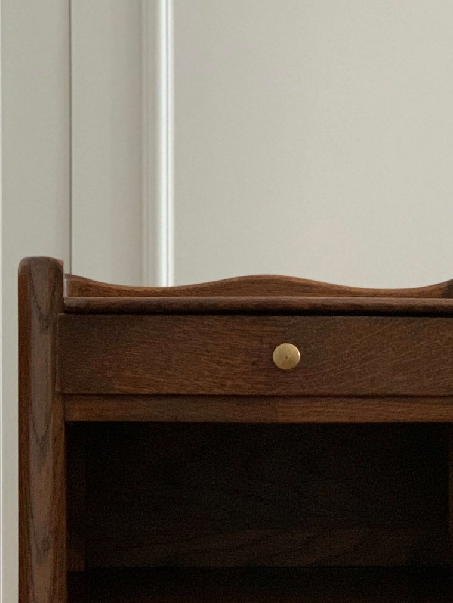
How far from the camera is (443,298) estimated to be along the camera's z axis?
971 millimetres

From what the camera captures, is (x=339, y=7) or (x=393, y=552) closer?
(x=393, y=552)

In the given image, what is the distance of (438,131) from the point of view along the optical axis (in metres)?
1.43

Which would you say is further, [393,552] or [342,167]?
[342,167]

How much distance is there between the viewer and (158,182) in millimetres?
1422

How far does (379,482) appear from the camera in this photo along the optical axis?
1.11 meters

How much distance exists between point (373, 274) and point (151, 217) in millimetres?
319

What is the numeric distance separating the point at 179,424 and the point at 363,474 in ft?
0.70

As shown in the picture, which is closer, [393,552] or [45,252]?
[393,552]

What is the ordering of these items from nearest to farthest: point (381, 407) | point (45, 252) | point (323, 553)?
point (381, 407)
point (323, 553)
point (45, 252)

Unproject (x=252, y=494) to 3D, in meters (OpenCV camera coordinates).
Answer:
(0.03, 0.21, 1.10)

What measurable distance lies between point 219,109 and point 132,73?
13cm

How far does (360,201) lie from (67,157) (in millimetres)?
415

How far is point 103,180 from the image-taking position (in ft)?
4.69

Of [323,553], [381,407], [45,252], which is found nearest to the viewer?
[381,407]

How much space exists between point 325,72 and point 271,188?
0.18 m

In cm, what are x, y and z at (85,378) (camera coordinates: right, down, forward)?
(-12, 7, 85)

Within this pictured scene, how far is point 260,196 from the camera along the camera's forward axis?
1.43 metres

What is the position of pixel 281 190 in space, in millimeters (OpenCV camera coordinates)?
(77, -155, 1430)

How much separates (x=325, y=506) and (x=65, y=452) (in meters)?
0.37

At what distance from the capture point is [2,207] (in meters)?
1.43

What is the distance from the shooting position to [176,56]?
57.1 inches

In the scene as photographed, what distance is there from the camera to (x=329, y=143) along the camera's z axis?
1436mm
